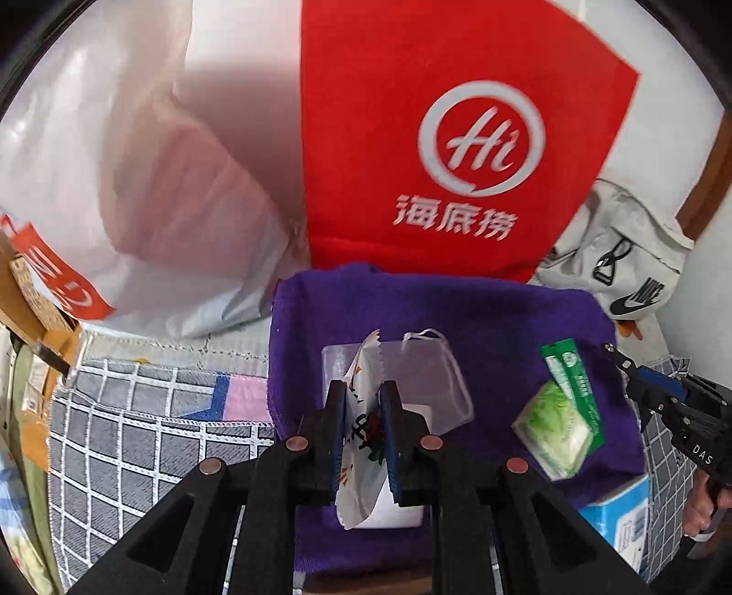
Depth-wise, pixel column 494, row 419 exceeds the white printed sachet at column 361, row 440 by 9.8 cm.
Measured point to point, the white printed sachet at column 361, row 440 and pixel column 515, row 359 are 19.4 cm apart.
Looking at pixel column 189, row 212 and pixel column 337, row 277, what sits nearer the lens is pixel column 189, row 212.
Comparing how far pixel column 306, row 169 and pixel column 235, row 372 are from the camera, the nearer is pixel column 306, row 169.
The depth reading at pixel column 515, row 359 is 23.3 cm.
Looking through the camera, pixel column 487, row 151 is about 14.2 cm away.
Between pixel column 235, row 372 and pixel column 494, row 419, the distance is 21.2 cm.
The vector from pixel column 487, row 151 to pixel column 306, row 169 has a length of 11.9 cm.
